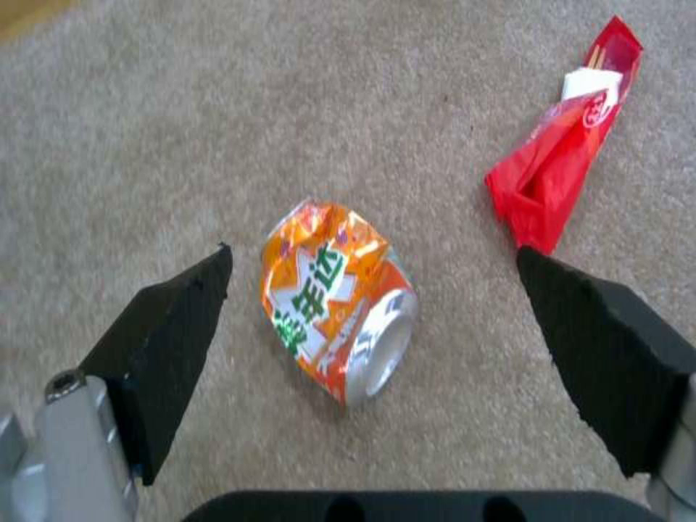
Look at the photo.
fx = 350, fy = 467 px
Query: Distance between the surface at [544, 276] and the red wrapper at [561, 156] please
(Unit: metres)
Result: 0.204 metres
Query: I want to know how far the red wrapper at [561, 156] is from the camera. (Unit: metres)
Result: 0.269 metres
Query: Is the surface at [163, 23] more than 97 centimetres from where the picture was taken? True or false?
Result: False
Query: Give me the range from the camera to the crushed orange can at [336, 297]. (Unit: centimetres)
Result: 23.1 centimetres
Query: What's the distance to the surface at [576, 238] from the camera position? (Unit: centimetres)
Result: 27.8 centimetres
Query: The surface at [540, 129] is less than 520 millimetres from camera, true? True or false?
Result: True
